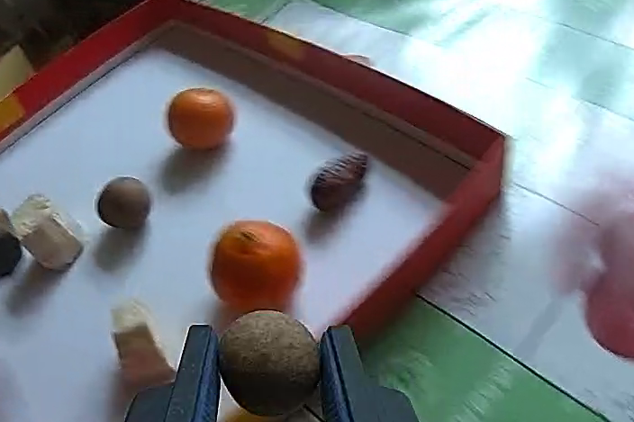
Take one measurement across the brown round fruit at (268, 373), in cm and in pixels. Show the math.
Actual size: about 2.3 cm
Opposite edges: (268, 310), (268, 416)
Size in the image = 416 - 310 = 106 px
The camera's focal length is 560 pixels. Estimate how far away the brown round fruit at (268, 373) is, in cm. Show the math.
Distance from the camera = focal length * actual size / size in the image = 560 * 2.3 / 106 = 12.2 cm
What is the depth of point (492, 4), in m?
0.309
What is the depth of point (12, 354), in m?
0.224
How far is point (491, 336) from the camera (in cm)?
18.2
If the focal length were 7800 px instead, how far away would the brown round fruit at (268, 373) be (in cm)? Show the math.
Distance from the camera = focal length * actual size / size in the image = 7800 * 2.3 / 106 = 169.2 cm
